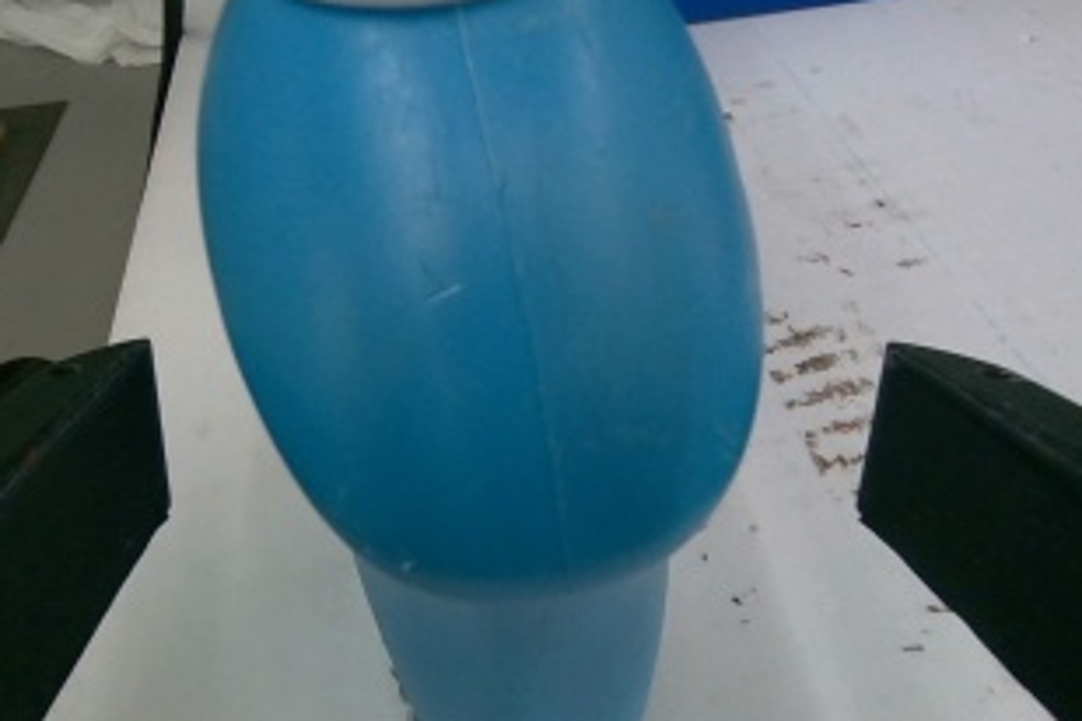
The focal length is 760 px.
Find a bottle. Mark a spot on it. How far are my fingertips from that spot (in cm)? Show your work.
Where the fingertips would meet: pixel (500, 372), depth ≈ 11.2 cm
Bottle: pixel (488, 292), depth ≈ 6.0 cm
Forward = object depth − fingertip depth = 6.0 − 11.2 = -5.2 cm
Right of the fingertips ≈ -0.5 cm
Down from the fingertips ≈ -0.9 cm
Distance = √(forward² + right² + down²) = √((-5.2)² + (-0.5)² + (-0.9)²) = 5.3 cm
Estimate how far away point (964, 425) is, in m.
0.08
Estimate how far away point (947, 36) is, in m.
0.35
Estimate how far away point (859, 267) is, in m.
0.27
